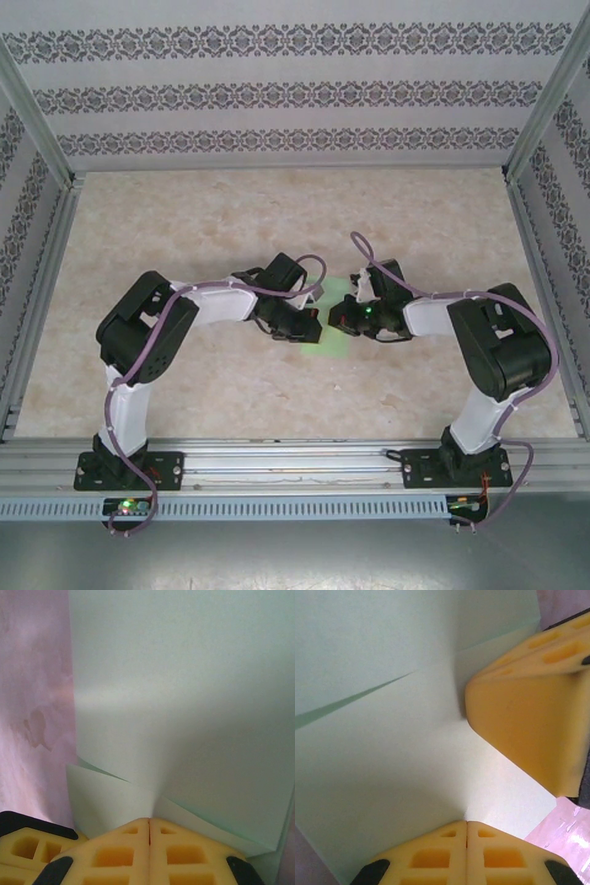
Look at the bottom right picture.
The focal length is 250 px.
[request] Say whether the sheet at pixel [381, 748] is left of the gripper. Return a boolean.
[reply] True
[request] Give the depth of the sheet at pixel [381, 748] relative to the camera. In inches, please.
[reply] 2.6 inches.
[request] Seen from my wrist camera, is the sheet at pixel [381, 748] above or below my line, and how far in inches?
[reply] 1.7 inches up.
